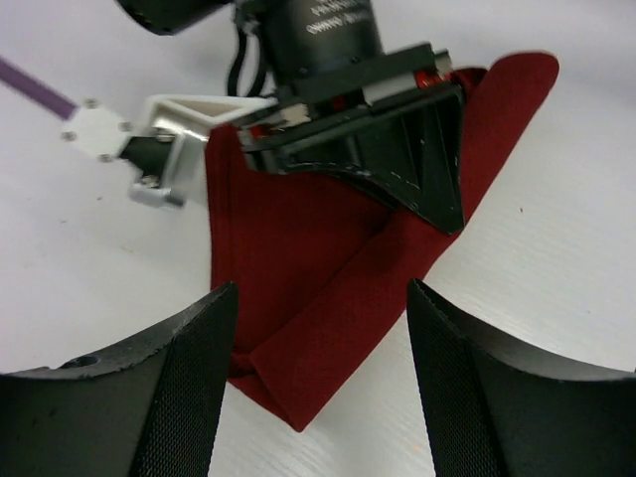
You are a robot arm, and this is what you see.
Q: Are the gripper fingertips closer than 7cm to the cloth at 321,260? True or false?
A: false
